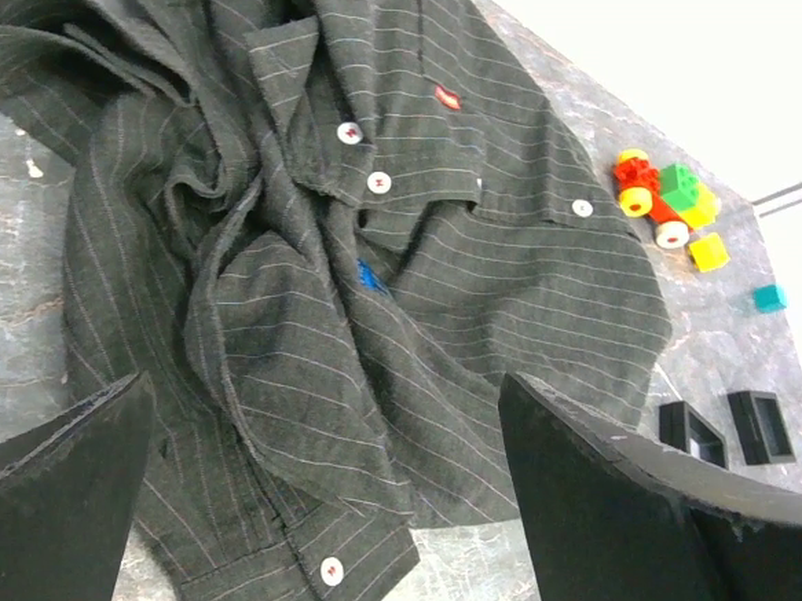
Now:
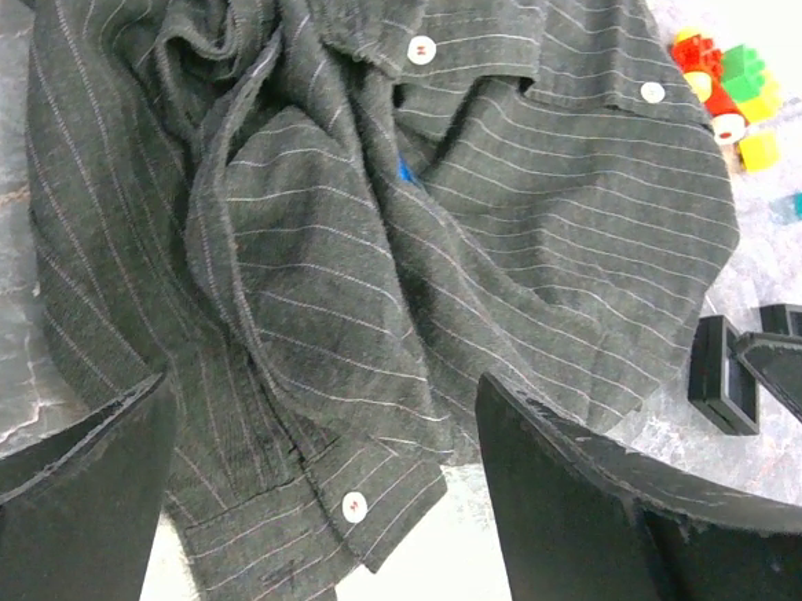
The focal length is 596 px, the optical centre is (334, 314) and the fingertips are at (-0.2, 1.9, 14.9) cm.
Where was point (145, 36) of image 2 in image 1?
[156, 181]
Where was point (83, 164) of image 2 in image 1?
[106, 279]
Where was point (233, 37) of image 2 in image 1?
[224, 181]
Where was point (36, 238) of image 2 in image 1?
[67, 337]
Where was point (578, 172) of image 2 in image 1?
[524, 275]
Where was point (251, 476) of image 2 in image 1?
[238, 539]
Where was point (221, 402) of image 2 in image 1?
[213, 473]
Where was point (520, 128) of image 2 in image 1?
[472, 240]
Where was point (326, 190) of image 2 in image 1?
[295, 294]
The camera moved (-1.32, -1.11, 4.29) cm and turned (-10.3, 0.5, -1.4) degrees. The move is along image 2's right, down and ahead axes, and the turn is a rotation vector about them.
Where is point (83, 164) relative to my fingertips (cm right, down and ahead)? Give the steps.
Match in image 1: (106, 279)
Lens distortion: small
Corrected for the turn = (106, 279) rotated by (10.3, -0.5, 1.4) degrees = (96, 163)
Disparity in x = 96 − 83 = 13 px
Pixels from centre = 96 − 334 = -238 px
Depth = (focal length × move right − pixels from centre × move ahead) ÷ disparity = (596 × (-1.32) − (-238) × 4.29) ÷ 13 = (-786.72 − (-1021.02)) ÷ 13 = 234.3 ÷ 13 = 18.0 cm
Right of the camera = (x − centre x) × depth ÷ focal length = (83 − 334) × 18.0 ÷ 596 = -7.6 cm
Down from the camera = (y − centre y) × depth ÷ focal length = (164 − 314) × 18.0 ÷ 596 = -4.5 cm
Offset = (right, down, depth) − fingertips = (-7.6, -4.5, 18.0) − (-0.2, 1.9, 14.9) = (-7.4, -6.4, 3.1) cm
Between the fingers? no
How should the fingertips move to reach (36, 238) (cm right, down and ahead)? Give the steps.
Match in image 1: (67, 337)
Lens distortion: small
Corrected for the turn = (67, 337) rotated by (10.3, -0.5, 1.4) degrees = (59, 222)
Disparity in x = 59 − 36 = 23 px
Pixels from centre = 59 − 334 = -275 px
Depth = (focal length × move right − pixels from centre × move ahead) ÷ disparity = (596 × (-1.32) − (-275) × 4.29) ÷ 23 = (-786.72 − (-1179.75)) ÷ 23 = 393.03 ÷ 23 = 17.1 cm
Right of the camera = (x − centre x) × depth ÷ focal length = (36 − 334) × 17.1 ÷ 596 = -8.6 cm
Down from the camera = (y − centre y) × depth ÷ focal length = (238 − 314) × 17.1 ÷ 596 = -2.2 cm
Offset = (right, down, depth) − fingertips = (-8.6, -2.2, 17.1) − (-0.2, 1.9, 14.9) = (-8.4, -4.1, 2.2) cm
Between the fingers? no
